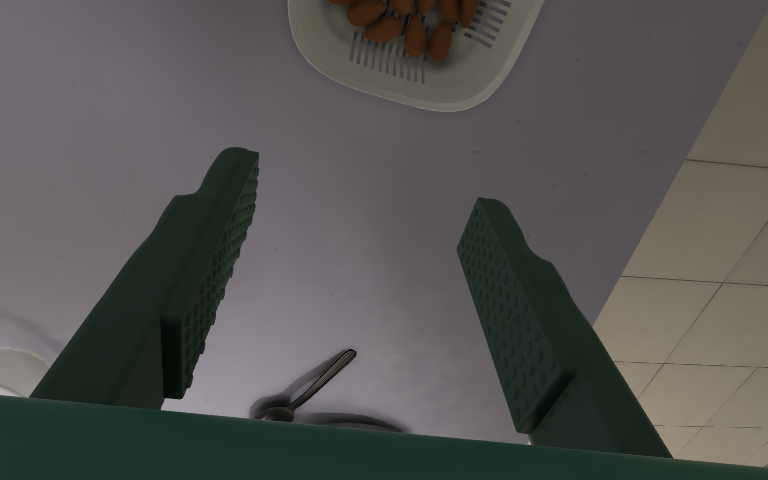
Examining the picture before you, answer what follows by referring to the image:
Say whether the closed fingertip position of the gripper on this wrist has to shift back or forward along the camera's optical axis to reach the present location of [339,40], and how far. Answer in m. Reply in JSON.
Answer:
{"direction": "forward", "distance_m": 0.100}

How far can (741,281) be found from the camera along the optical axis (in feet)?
4.669

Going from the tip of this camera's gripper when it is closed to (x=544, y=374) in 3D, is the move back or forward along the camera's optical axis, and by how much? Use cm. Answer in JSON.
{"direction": "back", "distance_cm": 5.7}

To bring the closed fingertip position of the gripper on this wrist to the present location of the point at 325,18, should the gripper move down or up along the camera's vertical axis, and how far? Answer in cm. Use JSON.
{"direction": "up", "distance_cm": 10.8}

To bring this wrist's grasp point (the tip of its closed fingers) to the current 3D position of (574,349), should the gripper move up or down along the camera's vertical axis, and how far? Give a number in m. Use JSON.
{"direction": "down", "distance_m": 0.037}

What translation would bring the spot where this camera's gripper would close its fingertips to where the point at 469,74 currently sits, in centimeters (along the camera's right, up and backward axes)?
(5.5, 8.0, -10.2)

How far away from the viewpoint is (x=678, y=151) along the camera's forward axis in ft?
0.999

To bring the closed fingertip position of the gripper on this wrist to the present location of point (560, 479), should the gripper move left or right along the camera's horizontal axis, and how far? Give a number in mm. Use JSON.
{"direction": "right", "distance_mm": 26}

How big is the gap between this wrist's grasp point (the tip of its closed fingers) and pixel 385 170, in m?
0.159

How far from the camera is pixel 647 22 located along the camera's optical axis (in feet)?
0.837

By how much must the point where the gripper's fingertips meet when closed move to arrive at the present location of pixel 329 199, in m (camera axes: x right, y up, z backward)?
(-0.033, 0.014, -0.165)

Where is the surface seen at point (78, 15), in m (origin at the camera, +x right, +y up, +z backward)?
(-0.167, 0.123, -0.237)

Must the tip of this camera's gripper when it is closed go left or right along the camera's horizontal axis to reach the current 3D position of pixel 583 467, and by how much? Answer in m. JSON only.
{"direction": "right", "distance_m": 0.030}

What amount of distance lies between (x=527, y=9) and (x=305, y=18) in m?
0.109

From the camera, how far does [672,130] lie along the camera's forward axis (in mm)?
295

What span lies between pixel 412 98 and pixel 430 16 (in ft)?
0.183

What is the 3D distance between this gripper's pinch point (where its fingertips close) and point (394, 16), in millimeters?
146

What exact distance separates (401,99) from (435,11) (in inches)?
2.37

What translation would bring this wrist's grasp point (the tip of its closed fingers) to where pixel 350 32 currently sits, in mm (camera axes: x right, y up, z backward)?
(-13, 104, -102)

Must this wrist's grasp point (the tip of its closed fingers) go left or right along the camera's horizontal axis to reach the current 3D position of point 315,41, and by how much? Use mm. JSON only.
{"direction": "left", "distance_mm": 29}
